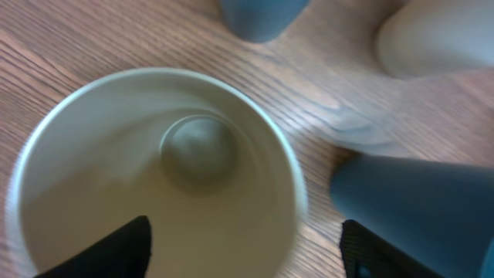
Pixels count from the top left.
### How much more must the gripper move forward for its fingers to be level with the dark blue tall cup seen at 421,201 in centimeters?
3.4

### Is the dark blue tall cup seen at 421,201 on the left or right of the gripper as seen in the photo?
right

